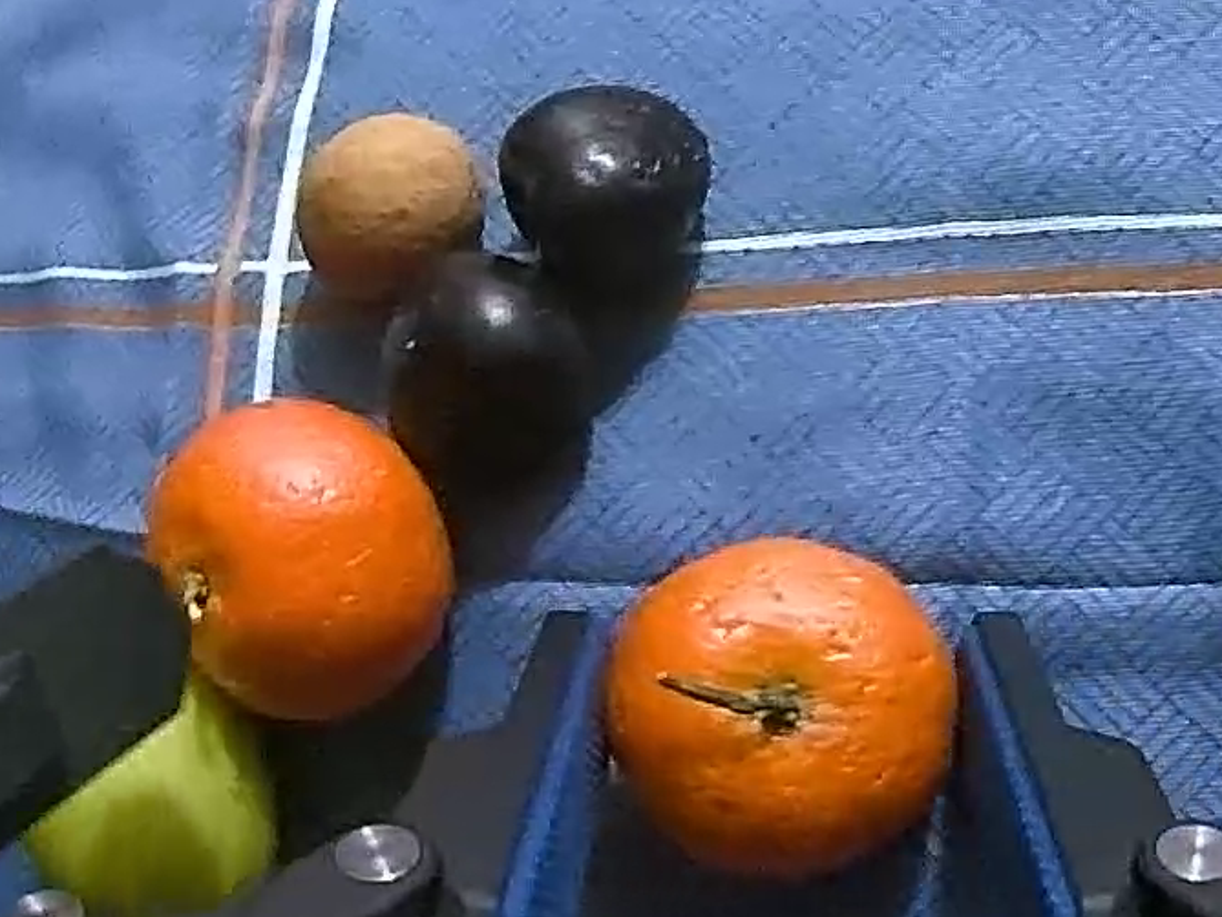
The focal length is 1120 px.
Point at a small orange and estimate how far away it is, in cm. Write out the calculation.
Pixel: (780, 687)
Opposite edges: (629, 783), (935, 630)
Apparent size = √((935 - 629)² + (783 - 630)²) = 342 px
True size ≈ 3.5 cm
Distance from the camera = focal length × true size / apparent size = 1120 × 3.5 / 342 = 11.5 cm
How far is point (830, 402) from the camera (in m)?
0.138
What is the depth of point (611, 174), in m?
0.132
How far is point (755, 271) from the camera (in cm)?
14.4
